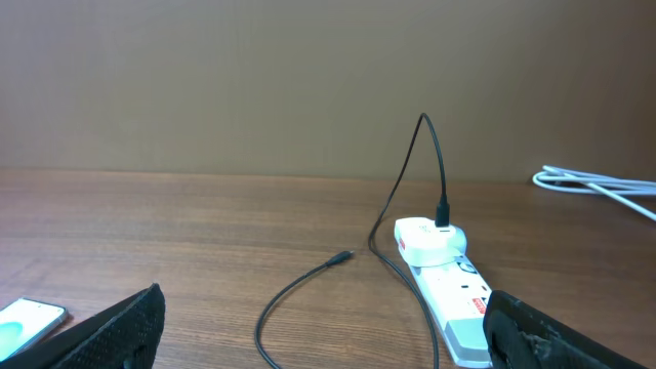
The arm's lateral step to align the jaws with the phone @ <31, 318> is 29.7 cm to the left.
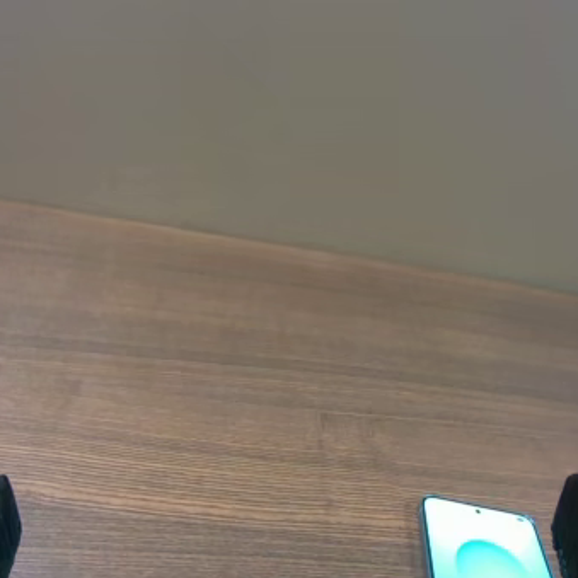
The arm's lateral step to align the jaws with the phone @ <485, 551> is 11.0 cm to the right.
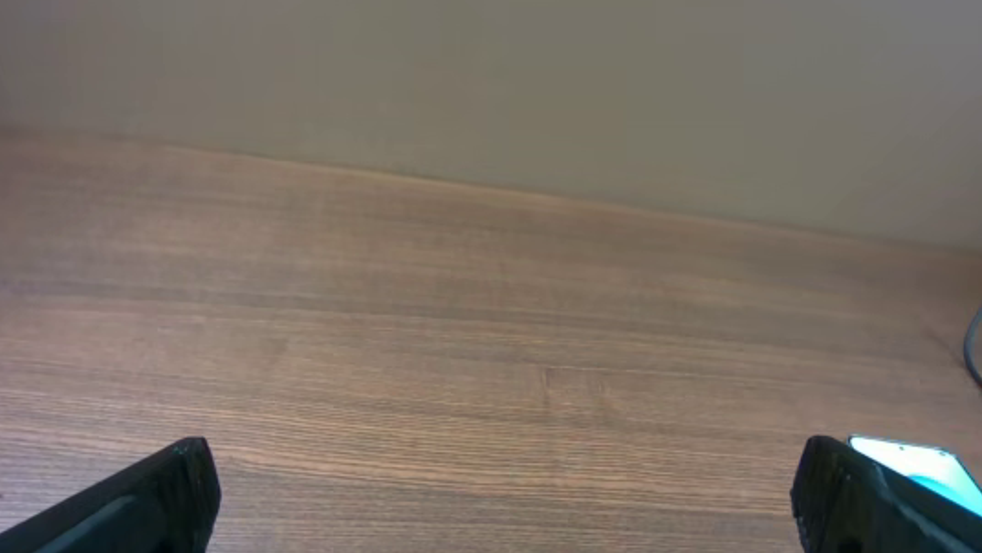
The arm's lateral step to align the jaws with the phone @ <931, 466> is 25.5 cm to the right.
